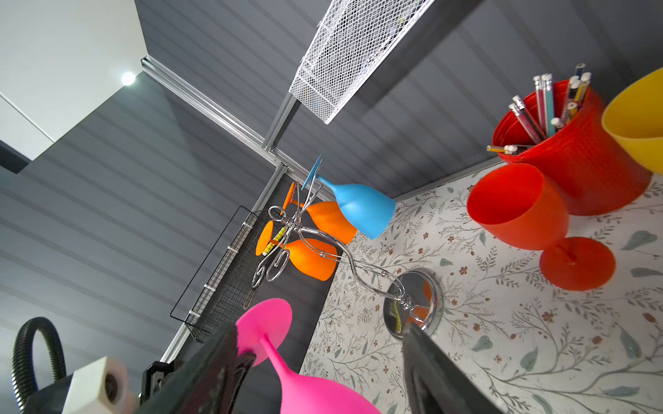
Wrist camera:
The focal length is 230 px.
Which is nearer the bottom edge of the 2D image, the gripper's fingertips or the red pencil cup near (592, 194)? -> The gripper's fingertips are nearer the bottom of the 2D image than the red pencil cup near (592, 194).
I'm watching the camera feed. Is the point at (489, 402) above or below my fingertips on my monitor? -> In the image, the point at (489, 402) is below the fingertips.
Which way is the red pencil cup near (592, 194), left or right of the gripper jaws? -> Looks like right.
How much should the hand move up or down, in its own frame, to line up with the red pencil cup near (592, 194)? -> You'd move 43 mm down.
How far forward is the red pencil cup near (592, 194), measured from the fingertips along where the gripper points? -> 214 mm ahead.
